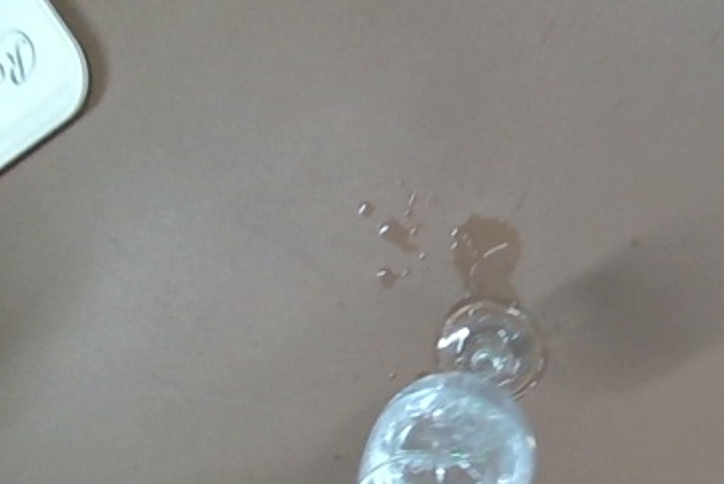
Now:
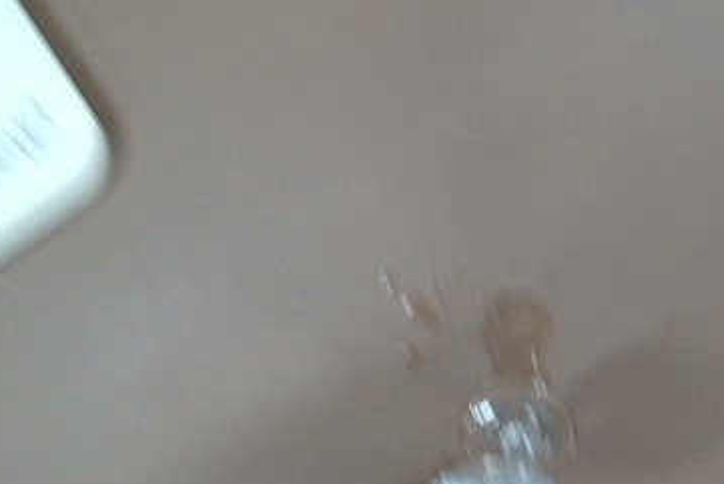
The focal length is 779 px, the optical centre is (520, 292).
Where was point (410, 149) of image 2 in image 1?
[382, 75]
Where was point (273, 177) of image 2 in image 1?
[251, 102]
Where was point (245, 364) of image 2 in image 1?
[229, 284]
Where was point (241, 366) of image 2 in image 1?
[225, 286]
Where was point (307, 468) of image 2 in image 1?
[290, 384]
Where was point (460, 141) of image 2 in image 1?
[431, 67]
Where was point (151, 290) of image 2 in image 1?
[137, 212]
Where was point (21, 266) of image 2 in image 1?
[12, 188]
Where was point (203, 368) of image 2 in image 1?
[189, 288]
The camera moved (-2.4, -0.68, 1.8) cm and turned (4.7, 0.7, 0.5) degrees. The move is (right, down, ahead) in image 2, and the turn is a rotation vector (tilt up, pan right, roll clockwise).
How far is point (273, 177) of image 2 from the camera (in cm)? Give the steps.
Same point in image 1: (251, 102)
Lens distortion: small
Corrected for the turn = (251, 102) rotated by (-4.7, -0.7, -0.5) degrees = (243, 170)
Shift in x = 243 - 273 = -30 px
Pixels from centre = 243 - 520 = -277 px
Depth = (focal length × move right - pixels from centre × move ahead) / shift = (779 × (-2.4) - (-277) × 1.8) / (-30) = (-1869.6 - (-498.6)) / (-30) = -1371 / (-30) = 45.7 cm
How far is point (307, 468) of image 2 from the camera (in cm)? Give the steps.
Same point in image 1: (290, 384)
Lens distortion: small
Corrected for the turn = (290, 384) rotated by (-4.7, -0.7, -0.5) degrees = (278, 452)
Shift in x = 278 - 307 = -29 px
Pixels from centre = 278 - 520 = -242 px
Depth = (focal length × move right - pixels from centre × move ahead) / shift = (779 × (-2.4) - (-242) × 1.8) / (-29) = (-1869.6 - (-435.6)) / (-29) = -1434 / (-29) = 49.4 cm
